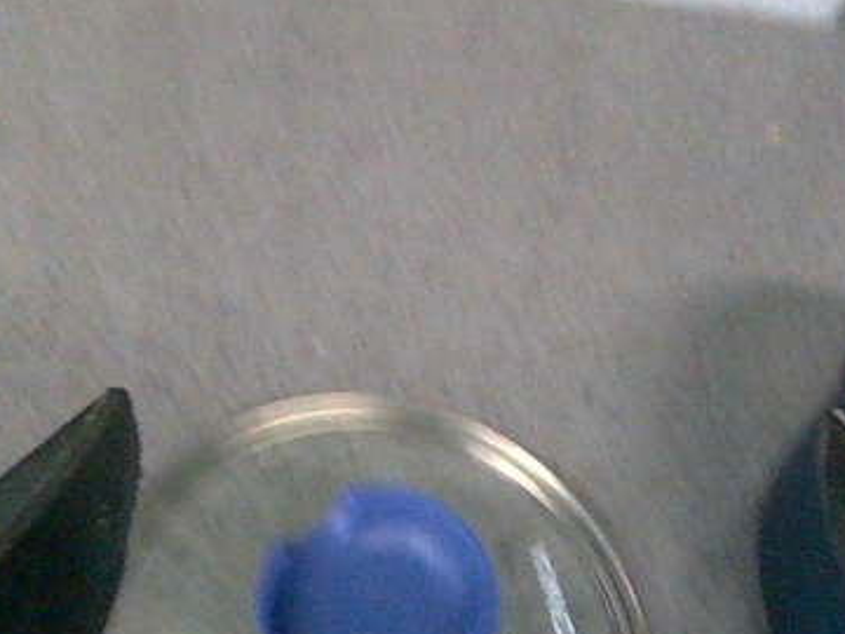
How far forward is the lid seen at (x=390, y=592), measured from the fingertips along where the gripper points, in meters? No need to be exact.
0.08 meters
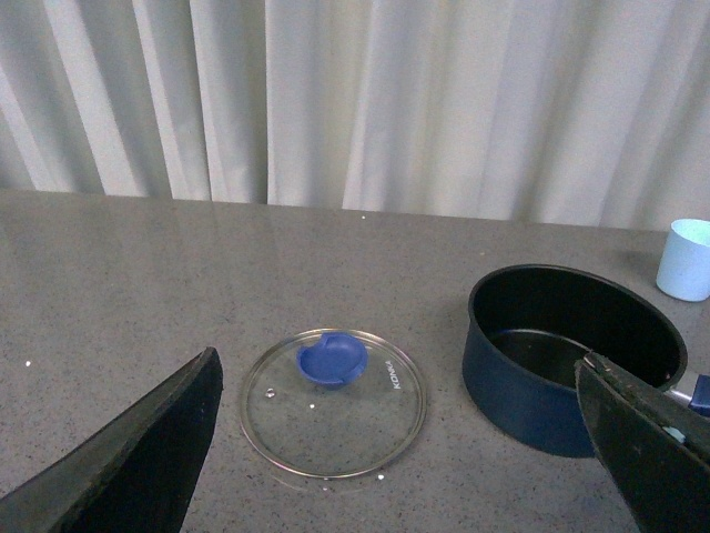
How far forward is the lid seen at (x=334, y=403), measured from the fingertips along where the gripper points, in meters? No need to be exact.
0.21 meters
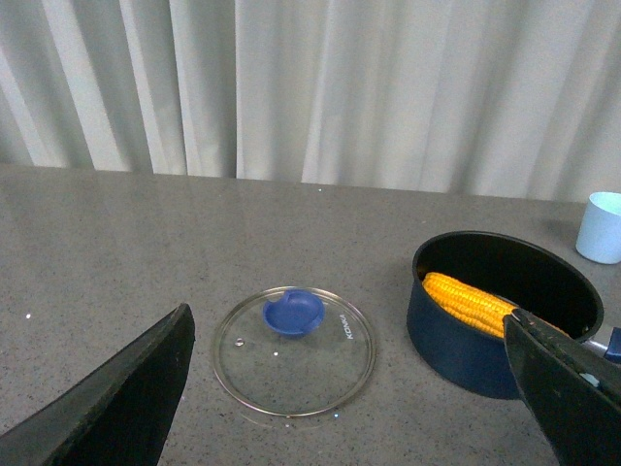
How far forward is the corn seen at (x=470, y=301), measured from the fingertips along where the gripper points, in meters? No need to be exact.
0.22 meters
